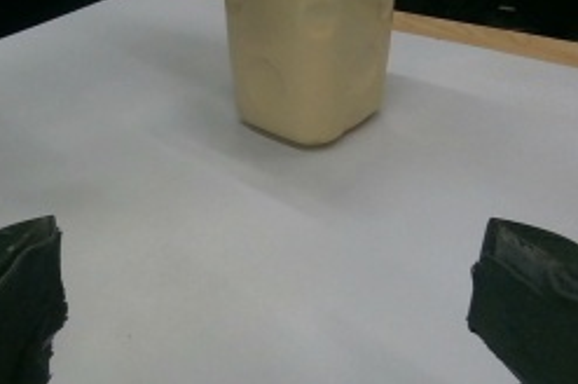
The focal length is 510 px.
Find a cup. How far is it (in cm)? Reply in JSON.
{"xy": [314, 36], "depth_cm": 27.4}
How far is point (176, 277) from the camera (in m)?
0.254
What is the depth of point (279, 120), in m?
0.322
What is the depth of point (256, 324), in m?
0.225
